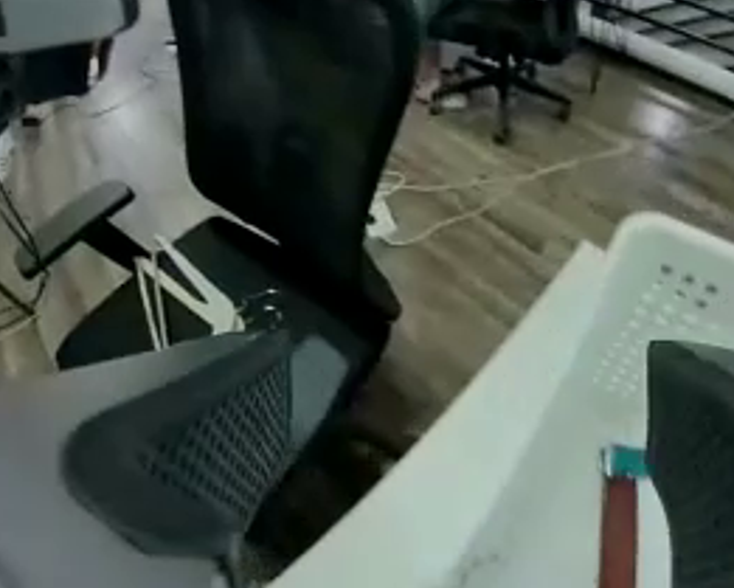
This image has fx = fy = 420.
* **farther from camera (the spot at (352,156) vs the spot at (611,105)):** the spot at (611,105)
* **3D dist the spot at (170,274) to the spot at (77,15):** 76.9 cm
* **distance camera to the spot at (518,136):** 163.7 cm
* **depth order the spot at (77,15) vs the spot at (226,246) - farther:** the spot at (226,246)
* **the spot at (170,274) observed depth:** 88.1 cm
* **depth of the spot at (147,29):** 246.0 cm
